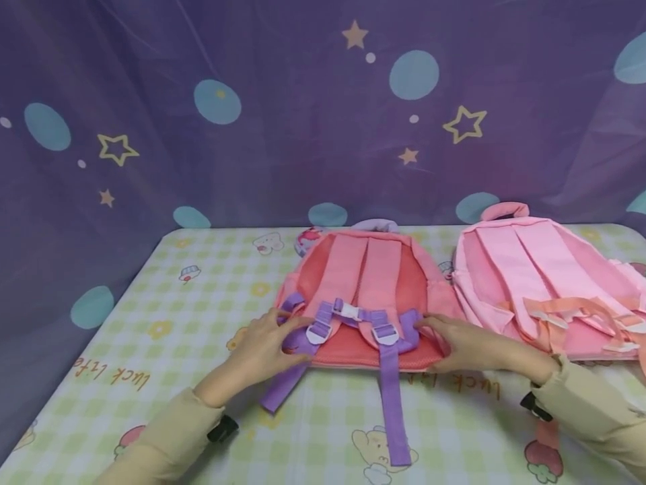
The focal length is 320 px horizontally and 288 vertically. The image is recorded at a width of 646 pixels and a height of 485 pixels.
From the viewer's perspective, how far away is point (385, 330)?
1.459 ft

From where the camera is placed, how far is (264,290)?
605 mm

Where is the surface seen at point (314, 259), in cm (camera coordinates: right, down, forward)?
(-1.5, 3.4, 58.5)

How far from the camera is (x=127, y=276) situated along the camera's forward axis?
644mm

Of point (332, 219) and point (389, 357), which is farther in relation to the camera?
point (332, 219)

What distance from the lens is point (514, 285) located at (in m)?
0.497

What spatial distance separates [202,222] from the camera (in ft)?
2.427

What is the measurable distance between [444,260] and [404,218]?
0.141 meters

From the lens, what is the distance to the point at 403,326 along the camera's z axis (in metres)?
0.465

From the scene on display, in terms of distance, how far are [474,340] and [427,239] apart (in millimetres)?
327

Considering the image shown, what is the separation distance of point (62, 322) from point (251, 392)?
325mm

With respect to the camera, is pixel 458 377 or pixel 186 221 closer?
pixel 458 377

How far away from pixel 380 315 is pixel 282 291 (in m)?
0.171

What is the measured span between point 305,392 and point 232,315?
200 mm

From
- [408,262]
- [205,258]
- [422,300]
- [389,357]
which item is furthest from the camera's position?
[205,258]

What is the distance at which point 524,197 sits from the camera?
2.019ft

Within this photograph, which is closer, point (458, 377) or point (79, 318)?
point (458, 377)

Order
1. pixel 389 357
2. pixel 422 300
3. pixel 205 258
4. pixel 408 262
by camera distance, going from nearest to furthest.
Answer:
pixel 389 357, pixel 422 300, pixel 408 262, pixel 205 258

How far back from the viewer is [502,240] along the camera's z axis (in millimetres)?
573

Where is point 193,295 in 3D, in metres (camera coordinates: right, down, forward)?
(-0.242, 0.110, 0.606)

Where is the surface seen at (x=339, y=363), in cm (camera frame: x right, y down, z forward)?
(2.4, 18.6, 44.4)

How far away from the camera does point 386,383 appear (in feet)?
1.398

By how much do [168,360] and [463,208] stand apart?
62.3 centimetres
